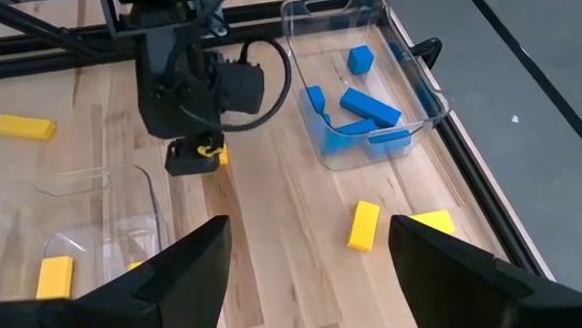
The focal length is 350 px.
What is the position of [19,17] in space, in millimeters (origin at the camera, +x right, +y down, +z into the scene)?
(-379, -204, 476)

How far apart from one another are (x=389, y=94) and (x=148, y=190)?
39.9cm

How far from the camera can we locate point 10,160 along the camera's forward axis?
0.471m

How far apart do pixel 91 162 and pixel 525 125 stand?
1852 mm

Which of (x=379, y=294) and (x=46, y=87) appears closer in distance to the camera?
(x=379, y=294)

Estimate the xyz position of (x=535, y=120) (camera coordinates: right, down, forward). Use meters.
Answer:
(1.176, -0.206, 1.701)

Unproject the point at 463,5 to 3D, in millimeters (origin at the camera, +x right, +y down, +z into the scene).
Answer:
(1031, -945, 2118)

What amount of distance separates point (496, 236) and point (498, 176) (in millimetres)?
1235

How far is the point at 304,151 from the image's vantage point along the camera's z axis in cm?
51.2

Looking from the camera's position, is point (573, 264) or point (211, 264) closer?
point (211, 264)

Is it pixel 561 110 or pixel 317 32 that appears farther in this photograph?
pixel 561 110

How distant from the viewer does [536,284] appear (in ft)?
0.210

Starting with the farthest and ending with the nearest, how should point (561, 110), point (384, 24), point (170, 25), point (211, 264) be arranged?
1. point (561, 110)
2. point (384, 24)
3. point (170, 25)
4. point (211, 264)

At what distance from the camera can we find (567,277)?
1.325 metres

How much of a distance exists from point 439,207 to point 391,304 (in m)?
0.153

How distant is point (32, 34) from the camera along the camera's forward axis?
0.494 metres

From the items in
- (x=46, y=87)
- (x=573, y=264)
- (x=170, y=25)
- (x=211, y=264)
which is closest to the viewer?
(x=211, y=264)

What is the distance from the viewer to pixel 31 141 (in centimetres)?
49.0

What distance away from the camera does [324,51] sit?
61.7 centimetres

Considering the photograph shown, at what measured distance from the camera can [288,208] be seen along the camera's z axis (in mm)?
465

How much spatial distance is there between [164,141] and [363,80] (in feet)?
1.096

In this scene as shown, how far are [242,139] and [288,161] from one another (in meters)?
0.077

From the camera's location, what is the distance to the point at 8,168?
465 mm
